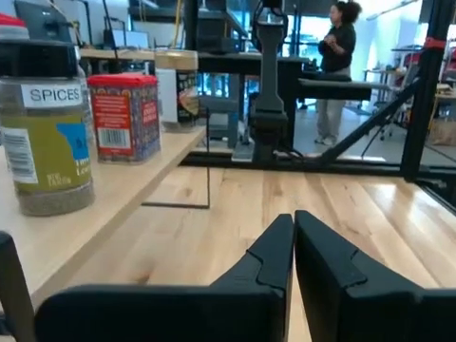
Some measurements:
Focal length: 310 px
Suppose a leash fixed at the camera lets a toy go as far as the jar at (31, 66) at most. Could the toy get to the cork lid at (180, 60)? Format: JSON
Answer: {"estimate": "no"}
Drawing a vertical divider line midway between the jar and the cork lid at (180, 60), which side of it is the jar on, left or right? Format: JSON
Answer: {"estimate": "left"}
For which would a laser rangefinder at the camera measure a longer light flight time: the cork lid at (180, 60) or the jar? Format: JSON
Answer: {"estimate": "the cork lid"}
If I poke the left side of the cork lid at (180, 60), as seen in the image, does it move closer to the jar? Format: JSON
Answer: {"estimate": "no"}
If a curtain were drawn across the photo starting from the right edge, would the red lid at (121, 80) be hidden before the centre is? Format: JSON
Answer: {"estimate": "no"}
